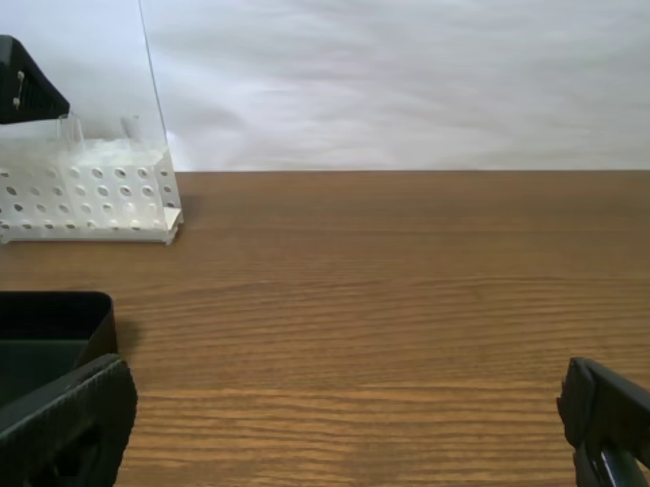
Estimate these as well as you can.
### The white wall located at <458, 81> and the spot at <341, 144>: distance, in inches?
Estimated: 6.8 in.

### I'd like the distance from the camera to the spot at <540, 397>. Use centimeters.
30.0 cm or so.

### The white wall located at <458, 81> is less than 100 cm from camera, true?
yes

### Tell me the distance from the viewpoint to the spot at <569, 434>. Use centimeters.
Roughly 8.8 cm.

